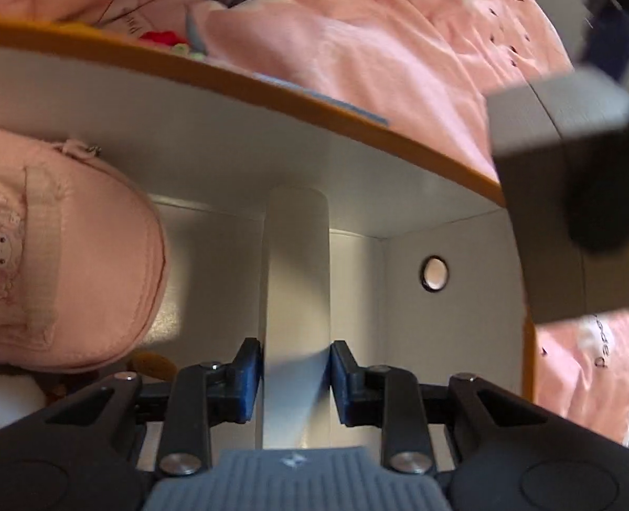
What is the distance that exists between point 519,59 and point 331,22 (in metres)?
0.373

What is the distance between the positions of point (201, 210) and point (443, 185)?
0.412 feet

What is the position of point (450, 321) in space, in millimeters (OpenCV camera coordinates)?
(83, 40, 228)

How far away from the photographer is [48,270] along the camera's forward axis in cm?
11.1

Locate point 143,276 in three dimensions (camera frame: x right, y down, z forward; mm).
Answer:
(-66, 8, 143)

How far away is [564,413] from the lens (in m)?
0.375

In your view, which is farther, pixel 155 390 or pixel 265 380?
pixel 265 380

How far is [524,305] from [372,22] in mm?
237

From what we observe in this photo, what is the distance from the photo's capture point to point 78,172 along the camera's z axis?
0.412 feet

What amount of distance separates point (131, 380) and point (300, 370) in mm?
58

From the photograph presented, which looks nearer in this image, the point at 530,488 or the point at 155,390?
the point at 530,488

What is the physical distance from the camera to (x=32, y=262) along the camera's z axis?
4.20 inches

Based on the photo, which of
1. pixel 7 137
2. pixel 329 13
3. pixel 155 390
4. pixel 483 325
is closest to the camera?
pixel 155 390

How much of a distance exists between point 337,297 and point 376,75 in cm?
15.7

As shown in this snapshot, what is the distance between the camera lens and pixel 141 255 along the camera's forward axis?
14.4 centimetres

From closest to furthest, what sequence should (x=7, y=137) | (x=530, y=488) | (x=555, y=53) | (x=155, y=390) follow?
(x=530, y=488) < (x=155, y=390) < (x=7, y=137) < (x=555, y=53)

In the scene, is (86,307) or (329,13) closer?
(86,307)

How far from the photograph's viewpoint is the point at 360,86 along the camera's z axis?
0.819ft

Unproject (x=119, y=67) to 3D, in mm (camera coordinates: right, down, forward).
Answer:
(-52, -51, 89)

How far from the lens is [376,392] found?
0.096 metres

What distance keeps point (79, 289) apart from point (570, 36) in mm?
1877

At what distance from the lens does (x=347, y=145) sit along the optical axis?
142 millimetres

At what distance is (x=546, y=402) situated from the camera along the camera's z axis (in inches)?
14.68
